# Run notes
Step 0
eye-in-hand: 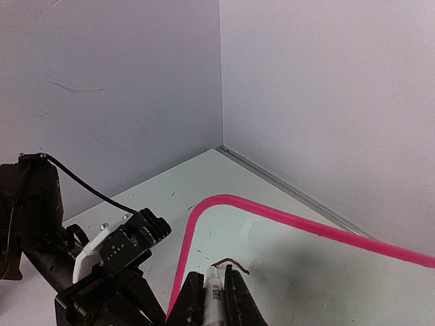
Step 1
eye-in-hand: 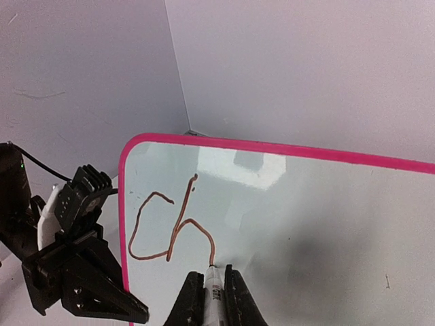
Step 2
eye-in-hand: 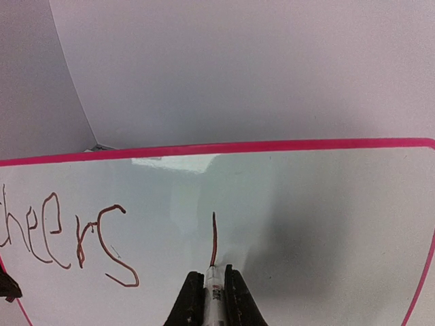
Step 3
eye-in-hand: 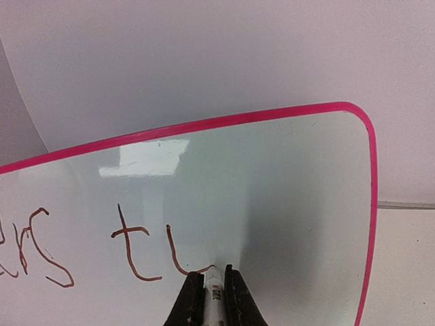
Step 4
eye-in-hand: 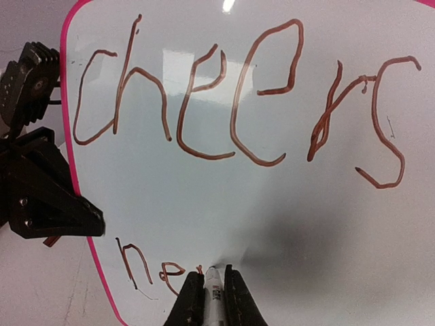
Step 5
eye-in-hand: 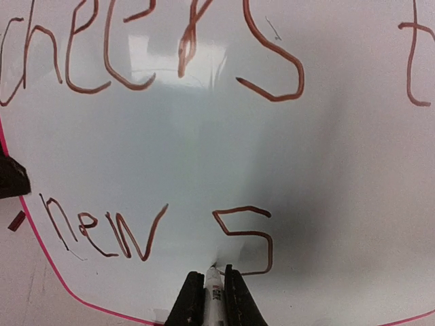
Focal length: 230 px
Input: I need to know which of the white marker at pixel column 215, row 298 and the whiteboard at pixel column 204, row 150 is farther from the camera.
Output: The whiteboard, by depth.
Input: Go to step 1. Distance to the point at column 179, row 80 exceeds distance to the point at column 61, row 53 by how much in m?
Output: 0.285 metres farther.
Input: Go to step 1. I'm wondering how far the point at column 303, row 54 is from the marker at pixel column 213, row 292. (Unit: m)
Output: Close to 0.429 metres.
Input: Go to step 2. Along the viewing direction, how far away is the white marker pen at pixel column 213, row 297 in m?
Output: Close to 0.074 metres.
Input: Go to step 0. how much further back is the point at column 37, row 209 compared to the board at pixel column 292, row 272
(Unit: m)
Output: By about 0.038 metres.
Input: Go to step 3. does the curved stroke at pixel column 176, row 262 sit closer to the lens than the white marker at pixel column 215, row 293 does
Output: nope
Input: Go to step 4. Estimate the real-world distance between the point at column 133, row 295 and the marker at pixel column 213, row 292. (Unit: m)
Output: It comes to 0.139 metres.
